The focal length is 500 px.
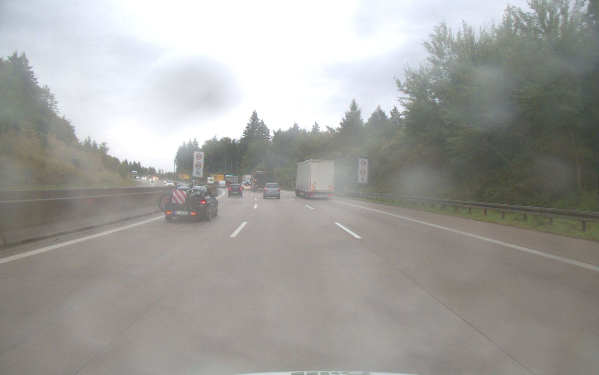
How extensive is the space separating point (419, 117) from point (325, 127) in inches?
389

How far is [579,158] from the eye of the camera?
2516 centimetres

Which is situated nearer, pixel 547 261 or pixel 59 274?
pixel 59 274

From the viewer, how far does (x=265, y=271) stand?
8997 mm

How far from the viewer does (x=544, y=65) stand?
24.6 meters

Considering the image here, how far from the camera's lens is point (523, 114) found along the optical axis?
84.4 feet

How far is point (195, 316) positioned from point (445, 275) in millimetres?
4646

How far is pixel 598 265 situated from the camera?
390 inches

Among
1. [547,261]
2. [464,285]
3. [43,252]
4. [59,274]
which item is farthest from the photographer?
[43,252]

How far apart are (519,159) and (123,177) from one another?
22598 mm

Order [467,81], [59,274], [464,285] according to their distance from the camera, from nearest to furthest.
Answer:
[464,285], [59,274], [467,81]

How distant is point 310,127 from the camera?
166 ft

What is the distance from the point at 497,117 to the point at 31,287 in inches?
1351

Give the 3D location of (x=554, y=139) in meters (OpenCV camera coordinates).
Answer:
(12.75, -2.17, 25.68)

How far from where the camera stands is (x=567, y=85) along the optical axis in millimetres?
24837

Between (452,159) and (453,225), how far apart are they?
21.4m

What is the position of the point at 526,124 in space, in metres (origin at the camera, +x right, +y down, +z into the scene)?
(13.17, -3.37, 29.82)

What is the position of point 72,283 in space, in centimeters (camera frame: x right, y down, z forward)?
(-360, 146, 781)

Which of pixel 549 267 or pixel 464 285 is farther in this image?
pixel 549 267

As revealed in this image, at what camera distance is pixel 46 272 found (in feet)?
28.3

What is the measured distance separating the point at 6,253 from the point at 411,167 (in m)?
44.8

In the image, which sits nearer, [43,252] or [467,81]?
[43,252]

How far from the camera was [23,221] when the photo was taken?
12791 millimetres
